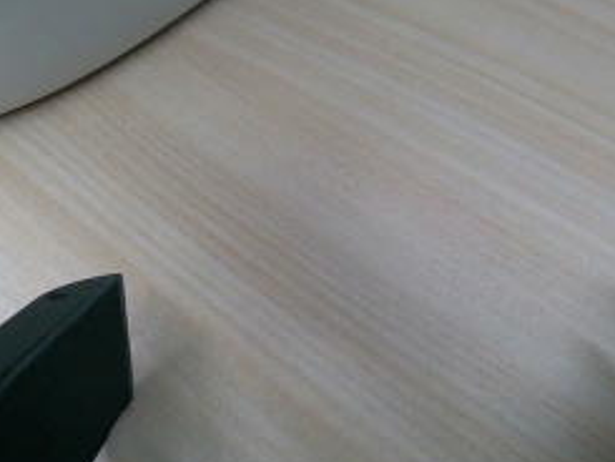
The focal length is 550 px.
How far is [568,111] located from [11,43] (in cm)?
13.0

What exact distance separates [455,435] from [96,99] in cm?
11.6

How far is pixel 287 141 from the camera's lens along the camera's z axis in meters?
0.133

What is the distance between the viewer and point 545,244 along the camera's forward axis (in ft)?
0.381

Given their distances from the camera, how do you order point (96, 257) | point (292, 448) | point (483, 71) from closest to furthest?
point (292, 448) < point (96, 257) < point (483, 71)

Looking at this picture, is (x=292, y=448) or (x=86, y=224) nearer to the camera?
(x=292, y=448)

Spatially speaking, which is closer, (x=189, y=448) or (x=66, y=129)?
(x=189, y=448)

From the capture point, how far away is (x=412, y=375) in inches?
4.09

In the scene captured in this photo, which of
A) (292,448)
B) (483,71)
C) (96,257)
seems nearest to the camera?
(292,448)

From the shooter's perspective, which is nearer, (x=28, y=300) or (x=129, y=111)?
(x=28, y=300)

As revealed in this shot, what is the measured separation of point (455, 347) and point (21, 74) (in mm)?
115

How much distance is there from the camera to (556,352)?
0.105 metres

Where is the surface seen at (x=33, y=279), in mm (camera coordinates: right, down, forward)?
(-58, 11, 118)

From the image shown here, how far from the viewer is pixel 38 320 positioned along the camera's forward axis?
71 mm

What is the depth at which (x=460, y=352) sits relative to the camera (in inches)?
4.16

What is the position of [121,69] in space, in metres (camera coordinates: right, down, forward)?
(-0.048, -0.042, 0.147)

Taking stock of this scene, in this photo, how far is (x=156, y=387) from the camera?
0.105 m

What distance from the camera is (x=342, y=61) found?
0.145 meters

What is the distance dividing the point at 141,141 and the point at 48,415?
0.082 metres

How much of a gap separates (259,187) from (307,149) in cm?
1.5

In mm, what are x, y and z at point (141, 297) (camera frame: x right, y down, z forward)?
(-35, 14, 115)

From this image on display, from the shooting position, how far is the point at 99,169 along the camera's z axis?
0.131m

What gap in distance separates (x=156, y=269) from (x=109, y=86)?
5.5 centimetres
